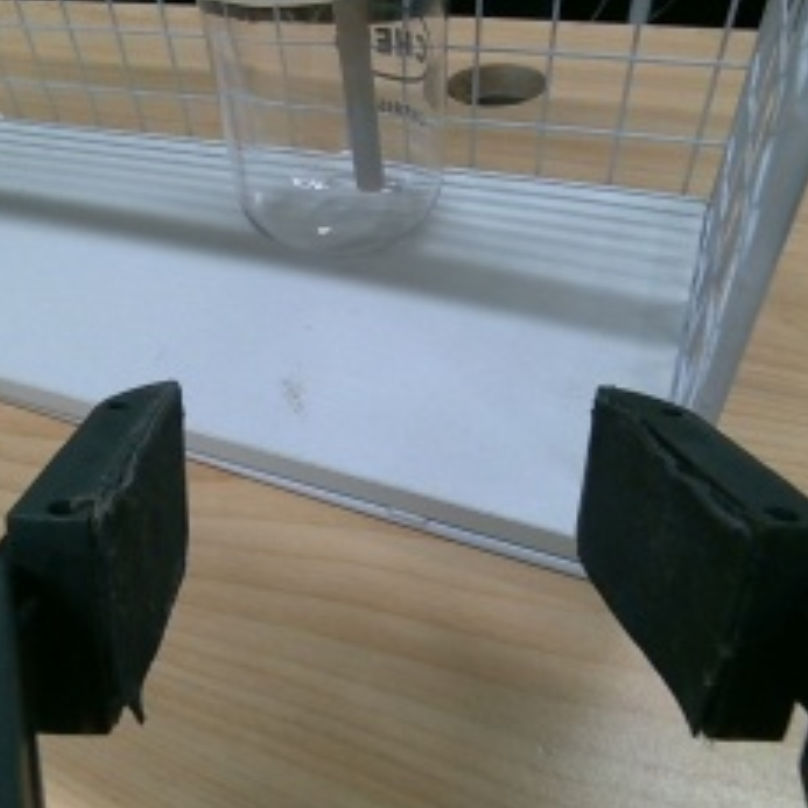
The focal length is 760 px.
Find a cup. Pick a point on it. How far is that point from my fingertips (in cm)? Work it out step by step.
Where the fingertips would meet: at (383, 474), depth: about 11.2 cm
Cup: at (327, 64), depth: about 20.1 cm
Forward = object depth - fingertip depth = 20.1 - 11.2 = 8.9 cm
Right of the fingertips: about -0.8 cm
Down from the fingertips: about -10.2 cm
Straight-line distance = sqrt(forward^2 + right^2 + down^2) = sqrt(8.9^2 + (-0.8)^2 + (-10.2)^2) = 13.6 cm
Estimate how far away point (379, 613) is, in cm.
18.5
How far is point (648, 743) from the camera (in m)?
0.158
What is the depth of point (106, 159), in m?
0.321
